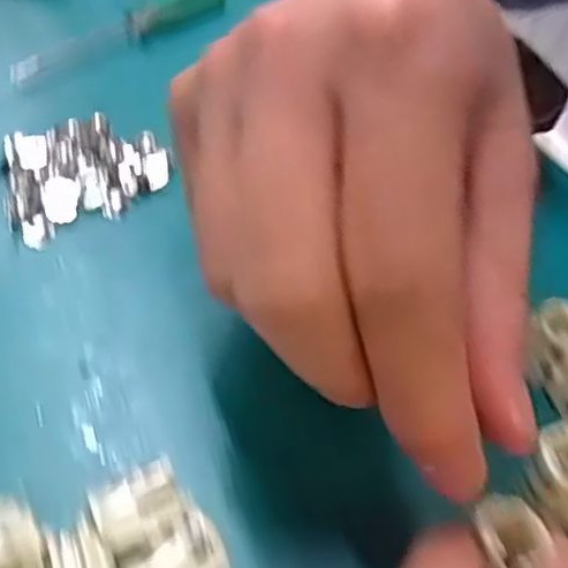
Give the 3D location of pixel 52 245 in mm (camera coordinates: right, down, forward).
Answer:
(-78, -13, 244)

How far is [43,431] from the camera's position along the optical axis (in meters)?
0.203

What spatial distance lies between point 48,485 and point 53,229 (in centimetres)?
9.0

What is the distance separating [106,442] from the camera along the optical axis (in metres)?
0.203

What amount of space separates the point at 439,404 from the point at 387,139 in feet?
0.166

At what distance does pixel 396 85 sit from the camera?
142 millimetres

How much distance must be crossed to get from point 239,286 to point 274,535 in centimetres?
9.2

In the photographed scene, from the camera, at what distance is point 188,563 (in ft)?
0.567

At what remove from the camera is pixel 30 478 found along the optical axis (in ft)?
0.637

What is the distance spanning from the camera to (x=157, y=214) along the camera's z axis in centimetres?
25.9

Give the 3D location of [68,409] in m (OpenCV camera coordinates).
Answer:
(-0.060, 0.034, 0.208)

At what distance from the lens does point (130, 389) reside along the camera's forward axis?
21.6cm

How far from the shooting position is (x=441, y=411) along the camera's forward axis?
151 mm

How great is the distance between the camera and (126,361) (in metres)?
0.221

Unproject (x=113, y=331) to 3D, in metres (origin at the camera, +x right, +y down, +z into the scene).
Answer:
(-0.052, 0.014, 0.226)
